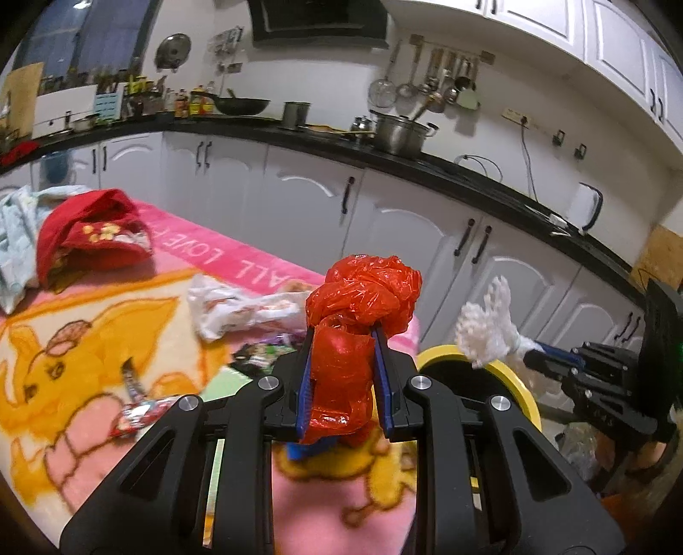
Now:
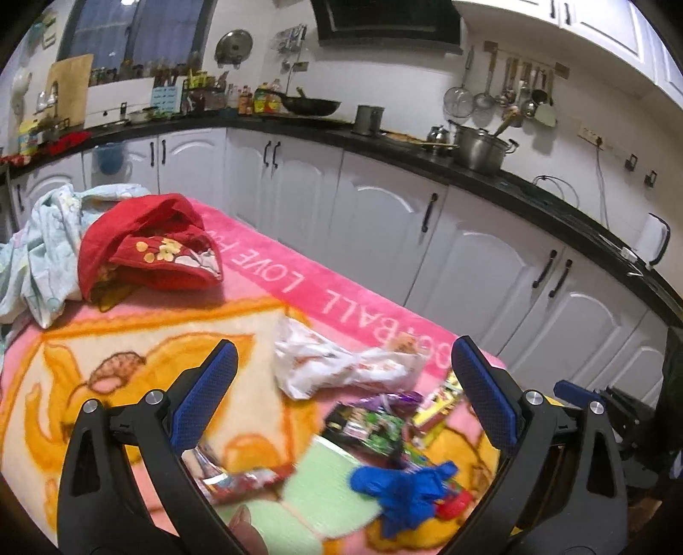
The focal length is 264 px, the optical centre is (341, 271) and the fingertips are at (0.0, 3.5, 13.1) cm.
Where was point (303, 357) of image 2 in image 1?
[212, 301]
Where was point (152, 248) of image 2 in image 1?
[96, 230]
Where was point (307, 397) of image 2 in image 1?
[218, 337]
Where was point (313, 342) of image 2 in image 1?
[219, 288]
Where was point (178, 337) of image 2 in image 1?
[118, 304]
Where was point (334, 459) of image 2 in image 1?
[235, 382]
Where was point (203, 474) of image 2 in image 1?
[133, 402]
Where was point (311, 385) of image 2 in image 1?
[220, 326]
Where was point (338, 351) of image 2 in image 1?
[240, 295]
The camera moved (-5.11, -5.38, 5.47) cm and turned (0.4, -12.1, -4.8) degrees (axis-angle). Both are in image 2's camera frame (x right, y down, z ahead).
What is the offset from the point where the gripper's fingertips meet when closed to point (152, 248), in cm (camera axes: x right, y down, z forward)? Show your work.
In image 1: (96, 230)
Lens distortion: too large to triangulate
Depth ≈ 25.5 cm
Right of the camera ≈ -22.6 cm
Down from the camera ≈ -2.7 cm
Offset = (right, down, depth) - fingertips = (-22.6, -2.7, 25.5) - (0.0, 3.5, 13.1) = (-22.6, -6.2, 12.4) cm
Between the fingers? no
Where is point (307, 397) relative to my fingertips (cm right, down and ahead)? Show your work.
In image 1: (218, 337)
Lens distortion: too large to triangulate
Depth ≈ 22.8 cm
Right of the camera ≈ -3.2 cm
Down from the camera ≈ 11.9 cm
Offset = (right, down, depth) - fingertips = (-3.2, 11.9, 22.8) - (0.0, 3.5, 13.1) = (-3.2, 8.4, 9.7) cm
Between the fingers? no
